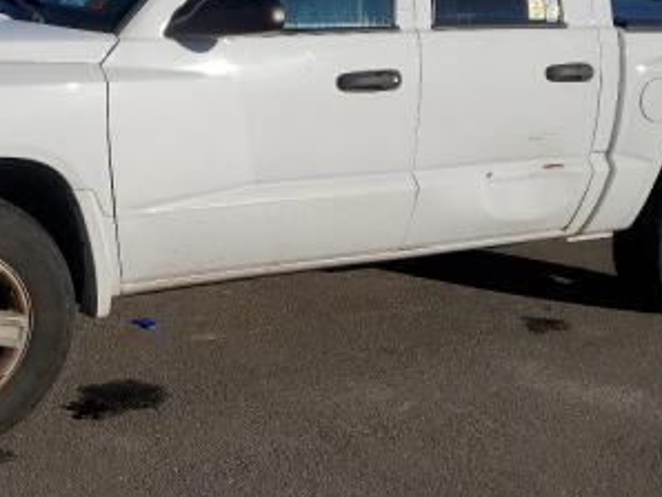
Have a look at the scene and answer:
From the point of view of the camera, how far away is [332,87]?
4.12 m

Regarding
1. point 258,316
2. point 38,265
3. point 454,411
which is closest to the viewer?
point 38,265

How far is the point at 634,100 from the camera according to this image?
507 centimetres

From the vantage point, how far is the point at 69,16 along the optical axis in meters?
3.91

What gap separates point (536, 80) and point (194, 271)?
5.36 feet

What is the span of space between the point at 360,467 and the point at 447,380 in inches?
35.3

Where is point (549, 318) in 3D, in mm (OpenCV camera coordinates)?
(983, 315, 5476)

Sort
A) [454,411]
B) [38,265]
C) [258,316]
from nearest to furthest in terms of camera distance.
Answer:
[38,265] → [454,411] → [258,316]

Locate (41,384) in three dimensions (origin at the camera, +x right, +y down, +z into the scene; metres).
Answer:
(-0.92, 0.44, 3.67)

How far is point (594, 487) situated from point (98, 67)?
2.04 metres

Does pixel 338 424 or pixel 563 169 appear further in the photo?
pixel 563 169

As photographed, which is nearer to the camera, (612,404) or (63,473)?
(63,473)

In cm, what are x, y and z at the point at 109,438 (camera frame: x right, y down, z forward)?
(-73, 63, 383)

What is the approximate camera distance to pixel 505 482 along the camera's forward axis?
3783 mm

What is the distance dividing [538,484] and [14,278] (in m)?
1.76

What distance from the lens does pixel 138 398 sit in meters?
4.18

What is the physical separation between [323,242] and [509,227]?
3.10 ft

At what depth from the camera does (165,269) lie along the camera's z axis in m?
3.93

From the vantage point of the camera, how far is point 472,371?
4.71 metres

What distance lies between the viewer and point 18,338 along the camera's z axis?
11.8 ft

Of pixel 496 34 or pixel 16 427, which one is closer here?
pixel 16 427

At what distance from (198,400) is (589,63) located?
2.11 meters

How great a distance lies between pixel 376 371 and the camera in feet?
15.1
